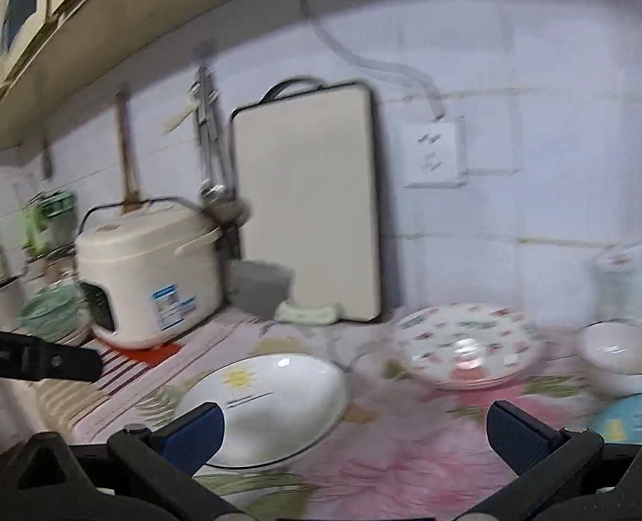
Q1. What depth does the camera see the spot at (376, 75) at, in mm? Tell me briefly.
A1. Roughly 554 mm from the viewpoint.

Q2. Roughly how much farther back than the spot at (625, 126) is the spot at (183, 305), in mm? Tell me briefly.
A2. Roughly 287 mm farther from the camera.

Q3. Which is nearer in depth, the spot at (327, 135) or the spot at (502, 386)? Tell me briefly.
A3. Should be the spot at (502, 386).

